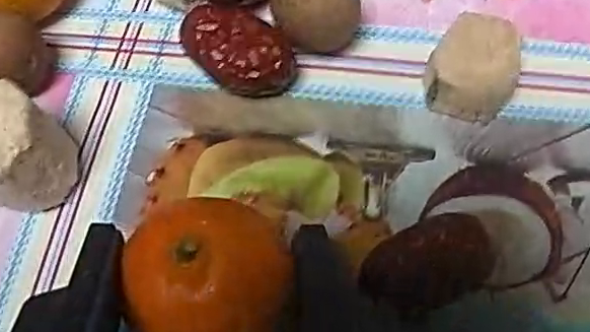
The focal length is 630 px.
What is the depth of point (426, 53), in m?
0.15
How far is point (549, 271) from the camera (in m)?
0.11
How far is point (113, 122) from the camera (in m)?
0.16
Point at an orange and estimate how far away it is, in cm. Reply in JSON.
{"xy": [205, 266], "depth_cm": 9.8}
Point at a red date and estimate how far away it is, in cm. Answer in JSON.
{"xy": [233, 47], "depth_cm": 14.6}
